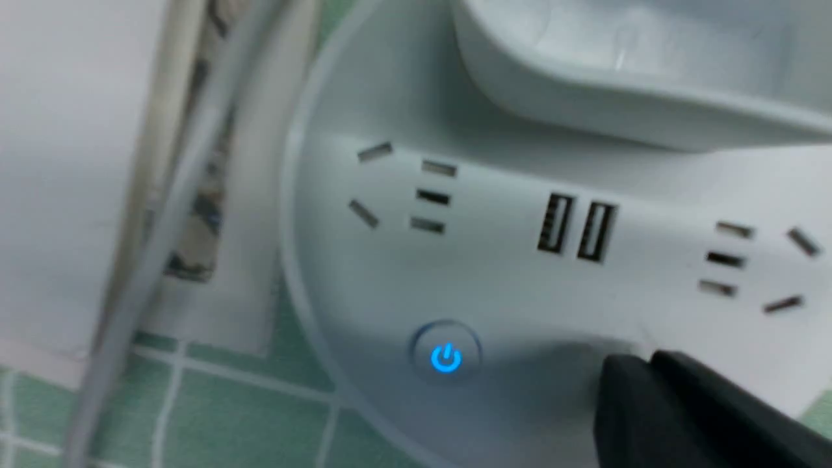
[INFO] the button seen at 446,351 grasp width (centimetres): 1.5
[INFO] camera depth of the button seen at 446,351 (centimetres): 13.1
